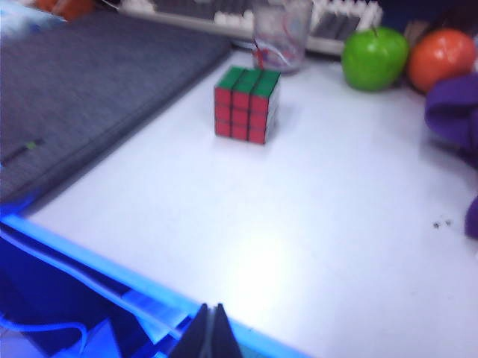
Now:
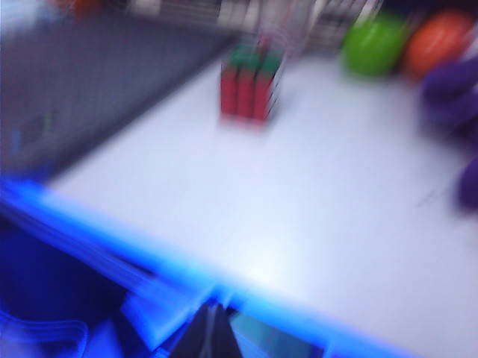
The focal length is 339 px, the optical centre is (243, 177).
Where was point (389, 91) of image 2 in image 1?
[391, 104]
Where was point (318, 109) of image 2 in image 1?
[318, 123]
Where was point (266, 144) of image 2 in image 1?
[263, 163]
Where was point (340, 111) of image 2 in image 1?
[340, 126]
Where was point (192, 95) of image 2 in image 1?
[187, 106]
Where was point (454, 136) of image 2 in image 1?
[458, 157]
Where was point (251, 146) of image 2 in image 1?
[248, 165]
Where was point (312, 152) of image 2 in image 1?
[312, 173]
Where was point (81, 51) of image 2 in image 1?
[71, 56]
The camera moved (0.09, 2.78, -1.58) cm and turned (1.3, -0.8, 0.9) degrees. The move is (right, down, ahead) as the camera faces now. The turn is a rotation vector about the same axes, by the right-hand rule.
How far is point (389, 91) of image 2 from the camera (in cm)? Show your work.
In image 1: (391, 104)
Lens distortion: small
Corrected for the turn = (391, 104) rotated by (-1.3, 0.8, -0.9) degrees = (395, 109)
Parallax in y = 109 - 91 = 18 px
Pixels from centre = 109 - 177 = -68 px
Depth = (focal length * move down - pixels from centre * move ahead) / parallax = (339 * 2.78 - (-68) * (-1.58)) / 18 = (942.42 - 107.44) / 18 = 834.98 / 18 = 46.4 cm
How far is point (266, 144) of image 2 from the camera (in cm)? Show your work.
In image 1: (263, 163)
Lens distortion: small
Corrected for the turn = (263, 163) rotated by (-1.3, 0.8, -0.9) degrees = (268, 170)
Parallax in y = 170 - 144 = 26 px
Pixels from centre = 170 - 177 = -7 px
Depth = (focal length * move down - pixels from centre * move ahead) / parallax = (339 * 2.78 - (-7) * (-1.58)) / 26 = (942.42 - 11.06) / 26 = 931.36 / 26 = 35.8 cm
